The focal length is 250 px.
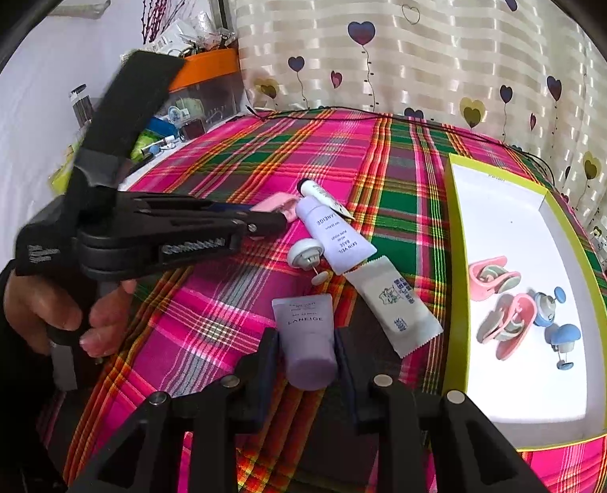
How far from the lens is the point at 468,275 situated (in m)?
0.115

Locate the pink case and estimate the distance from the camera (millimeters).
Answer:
[275,201], 207 millimeters

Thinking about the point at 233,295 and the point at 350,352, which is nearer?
the point at 350,352

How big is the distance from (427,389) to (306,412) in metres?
0.067

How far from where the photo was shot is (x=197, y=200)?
0.594 ft

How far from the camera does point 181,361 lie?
0.131 metres

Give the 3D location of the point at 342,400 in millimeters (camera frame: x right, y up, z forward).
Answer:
(20, -80, 108)

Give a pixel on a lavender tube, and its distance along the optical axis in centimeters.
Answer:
(304, 321), 12.1 centimeters

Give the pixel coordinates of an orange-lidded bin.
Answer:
[205, 65]

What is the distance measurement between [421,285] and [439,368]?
60 millimetres

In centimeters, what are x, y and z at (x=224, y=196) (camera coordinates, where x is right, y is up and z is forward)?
(-9.1, 5.9, 26.9)

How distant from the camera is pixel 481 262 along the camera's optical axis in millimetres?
138

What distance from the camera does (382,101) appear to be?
48.8cm

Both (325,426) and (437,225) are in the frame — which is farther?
(437,225)

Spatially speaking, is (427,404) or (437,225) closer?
(427,404)

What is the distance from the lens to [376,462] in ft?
0.263

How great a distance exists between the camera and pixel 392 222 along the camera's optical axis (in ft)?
0.669

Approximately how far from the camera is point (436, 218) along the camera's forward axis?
20.4cm

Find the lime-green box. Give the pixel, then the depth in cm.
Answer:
(508, 214), 19.6 cm

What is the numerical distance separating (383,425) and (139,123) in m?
0.143

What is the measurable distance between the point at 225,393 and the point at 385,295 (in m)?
0.110
